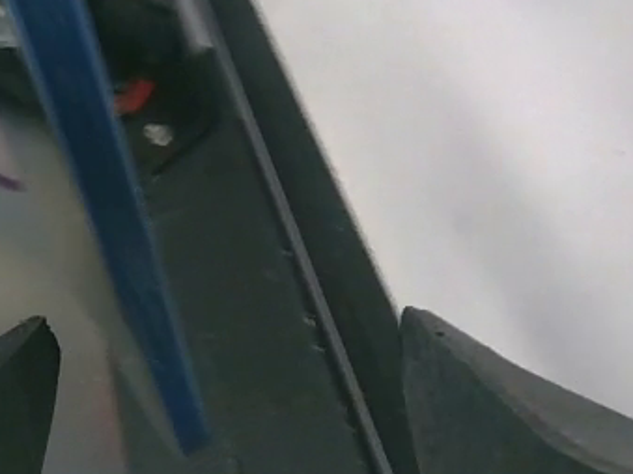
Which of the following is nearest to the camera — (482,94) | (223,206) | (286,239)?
(482,94)

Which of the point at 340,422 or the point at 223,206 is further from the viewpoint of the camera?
the point at 223,206

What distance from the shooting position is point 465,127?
0.331 meters

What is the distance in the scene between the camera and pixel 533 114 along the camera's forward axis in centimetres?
31.5

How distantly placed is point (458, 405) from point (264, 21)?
0.356 metres

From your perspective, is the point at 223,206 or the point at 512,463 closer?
the point at 512,463

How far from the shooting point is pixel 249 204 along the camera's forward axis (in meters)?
0.382

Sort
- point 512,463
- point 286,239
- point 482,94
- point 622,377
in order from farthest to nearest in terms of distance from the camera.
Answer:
point 286,239 > point 482,94 > point 622,377 > point 512,463

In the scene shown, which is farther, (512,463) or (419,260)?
(419,260)

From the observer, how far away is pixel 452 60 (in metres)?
0.348

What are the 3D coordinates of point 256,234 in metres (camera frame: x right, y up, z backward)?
(-0.031, 0.001, -0.372)

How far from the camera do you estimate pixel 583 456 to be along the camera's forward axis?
80mm

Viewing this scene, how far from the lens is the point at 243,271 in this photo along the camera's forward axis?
0.368m

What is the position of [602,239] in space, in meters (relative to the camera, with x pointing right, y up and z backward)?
(0.105, -0.001, -0.282)

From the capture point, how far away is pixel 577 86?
0.309 metres

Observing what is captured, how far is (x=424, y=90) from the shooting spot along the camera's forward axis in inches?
13.79

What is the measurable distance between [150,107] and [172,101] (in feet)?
0.059

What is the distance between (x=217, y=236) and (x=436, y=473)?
273mm

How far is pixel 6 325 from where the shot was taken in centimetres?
46.9

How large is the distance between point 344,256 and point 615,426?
0.831 ft

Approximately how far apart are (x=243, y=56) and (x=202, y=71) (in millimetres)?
27

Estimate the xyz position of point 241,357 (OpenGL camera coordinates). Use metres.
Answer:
(-0.037, -0.058, -0.349)

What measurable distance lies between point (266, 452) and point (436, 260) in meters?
0.113
